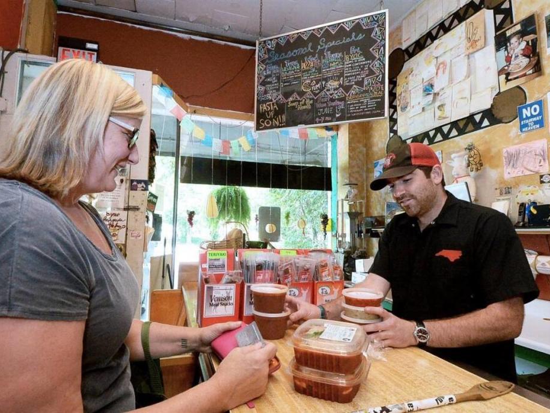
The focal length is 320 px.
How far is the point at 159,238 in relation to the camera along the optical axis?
3.87m

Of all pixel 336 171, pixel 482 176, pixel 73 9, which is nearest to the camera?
pixel 482 176

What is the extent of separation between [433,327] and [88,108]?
54.7 inches

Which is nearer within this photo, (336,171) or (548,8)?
(548,8)

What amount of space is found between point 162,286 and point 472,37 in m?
4.22

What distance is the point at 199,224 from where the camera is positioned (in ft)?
13.7

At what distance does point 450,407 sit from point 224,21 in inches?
171

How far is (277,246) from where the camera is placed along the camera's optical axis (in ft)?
15.4

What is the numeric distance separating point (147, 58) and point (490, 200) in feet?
13.3

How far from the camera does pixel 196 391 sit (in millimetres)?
803

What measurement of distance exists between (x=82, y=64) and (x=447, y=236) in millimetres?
1684

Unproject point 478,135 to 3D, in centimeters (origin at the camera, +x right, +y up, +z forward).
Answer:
(189, 66, 295)

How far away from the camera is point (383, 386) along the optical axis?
905mm

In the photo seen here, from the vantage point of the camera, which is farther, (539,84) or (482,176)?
(482,176)

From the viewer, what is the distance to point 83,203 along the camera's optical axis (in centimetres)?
113

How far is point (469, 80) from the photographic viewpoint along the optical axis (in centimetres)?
302

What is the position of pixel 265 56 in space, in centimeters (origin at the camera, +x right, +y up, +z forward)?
(-10, 158, 337)

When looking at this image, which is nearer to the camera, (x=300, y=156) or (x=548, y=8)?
(x=548, y=8)

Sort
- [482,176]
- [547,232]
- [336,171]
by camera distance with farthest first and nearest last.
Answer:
[336,171]
[482,176]
[547,232]

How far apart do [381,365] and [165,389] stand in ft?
4.23

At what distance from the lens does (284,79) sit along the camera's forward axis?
10.8ft

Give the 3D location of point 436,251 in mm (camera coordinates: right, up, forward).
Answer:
(829, -229, 1635)

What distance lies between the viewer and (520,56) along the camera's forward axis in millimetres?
2579
